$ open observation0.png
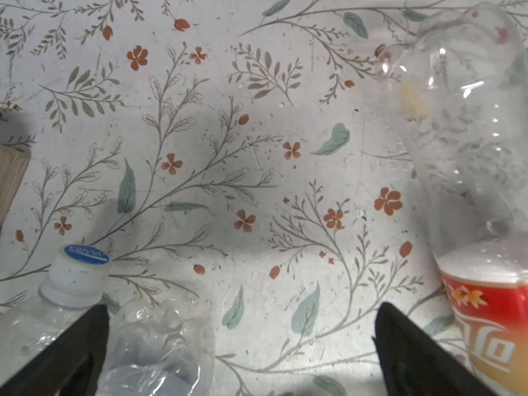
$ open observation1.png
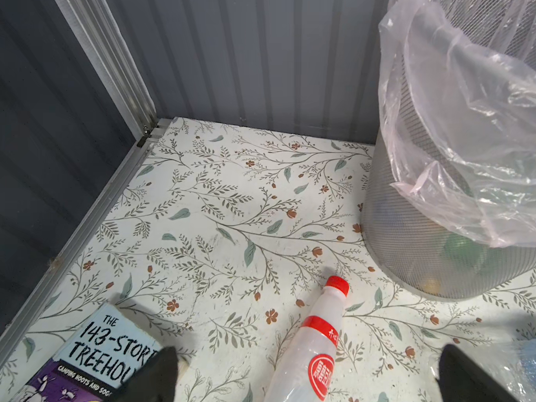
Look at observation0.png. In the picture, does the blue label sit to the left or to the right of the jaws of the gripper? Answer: left
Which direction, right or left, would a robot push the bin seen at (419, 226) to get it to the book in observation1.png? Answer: left
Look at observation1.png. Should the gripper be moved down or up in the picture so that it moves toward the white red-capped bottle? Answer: down
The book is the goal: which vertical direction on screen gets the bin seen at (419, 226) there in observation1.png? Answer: down
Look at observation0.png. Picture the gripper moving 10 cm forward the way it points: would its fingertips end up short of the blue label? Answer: no
